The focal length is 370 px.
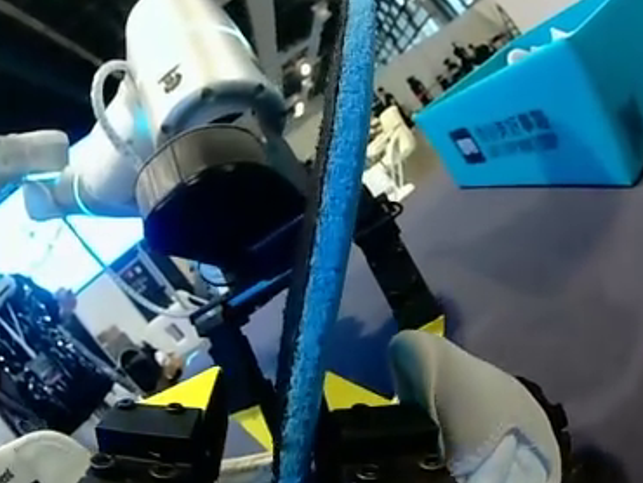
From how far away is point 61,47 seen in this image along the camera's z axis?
3.71m

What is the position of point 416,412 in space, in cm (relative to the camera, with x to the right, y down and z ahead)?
(2.6, 4.4, 8.5)

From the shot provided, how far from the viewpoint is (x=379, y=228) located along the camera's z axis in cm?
17.7

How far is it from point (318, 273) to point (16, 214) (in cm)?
203.8

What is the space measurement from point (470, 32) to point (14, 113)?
797.3cm

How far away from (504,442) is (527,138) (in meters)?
0.36

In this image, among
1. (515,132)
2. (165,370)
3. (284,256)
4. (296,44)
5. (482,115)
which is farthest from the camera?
(296,44)

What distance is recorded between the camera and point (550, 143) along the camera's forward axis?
1.042 ft

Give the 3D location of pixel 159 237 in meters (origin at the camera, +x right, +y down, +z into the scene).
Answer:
(-0.073, -0.002, 0.153)

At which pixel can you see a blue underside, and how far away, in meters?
(325, 207), 0.070 meters

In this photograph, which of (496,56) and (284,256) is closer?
(284,256)

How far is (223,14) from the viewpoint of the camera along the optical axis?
25.6 centimetres

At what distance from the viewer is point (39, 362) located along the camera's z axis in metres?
1.09

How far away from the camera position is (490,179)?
1.563 ft

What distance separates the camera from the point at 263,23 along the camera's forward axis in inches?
244.59

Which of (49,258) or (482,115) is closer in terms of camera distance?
(482,115)

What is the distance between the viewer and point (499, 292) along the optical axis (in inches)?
11.44

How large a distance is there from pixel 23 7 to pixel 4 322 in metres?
4.34
